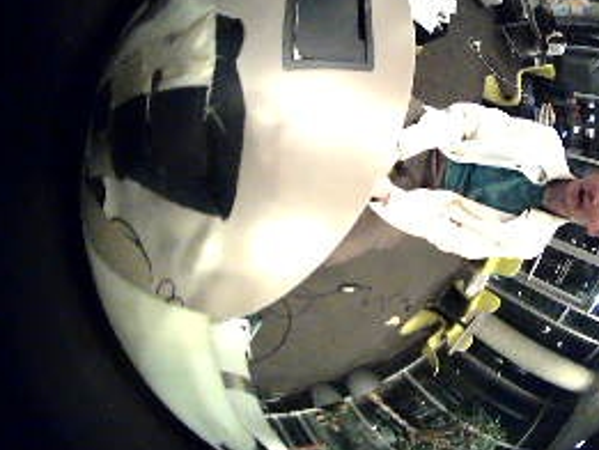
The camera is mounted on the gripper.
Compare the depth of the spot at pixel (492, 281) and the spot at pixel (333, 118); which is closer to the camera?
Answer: The spot at pixel (333, 118).
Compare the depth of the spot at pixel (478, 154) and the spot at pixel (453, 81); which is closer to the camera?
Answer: The spot at pixel (478, 154).
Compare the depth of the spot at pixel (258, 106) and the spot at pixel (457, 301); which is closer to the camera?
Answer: The spot at pixel (258, 106).
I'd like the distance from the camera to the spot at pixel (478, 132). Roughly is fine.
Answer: 266 mm.
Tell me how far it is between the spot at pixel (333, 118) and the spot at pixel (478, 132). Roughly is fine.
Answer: 493 mm.
